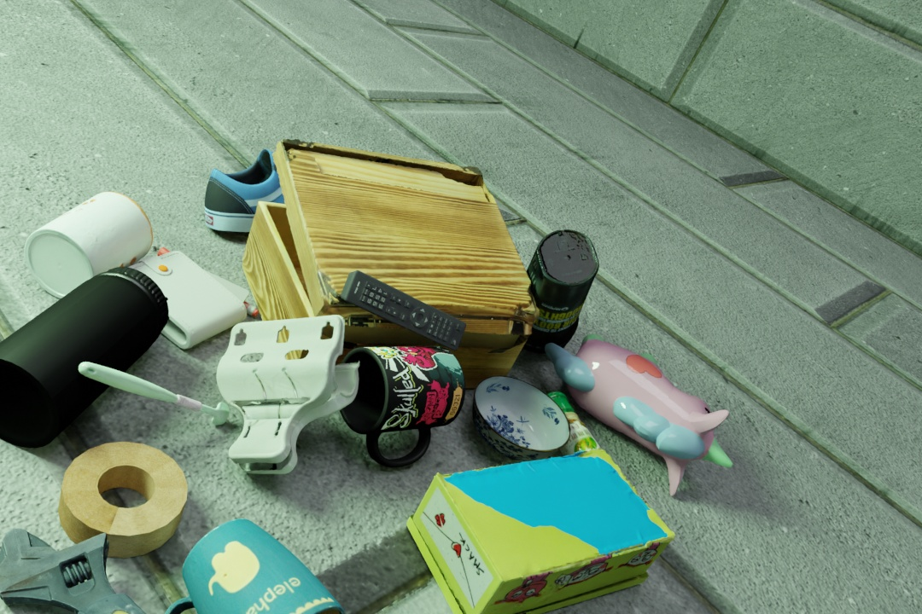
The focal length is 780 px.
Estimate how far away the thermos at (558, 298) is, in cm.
96.3
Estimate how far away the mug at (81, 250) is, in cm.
81.8
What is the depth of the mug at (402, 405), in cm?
76.8
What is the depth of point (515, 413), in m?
0.831
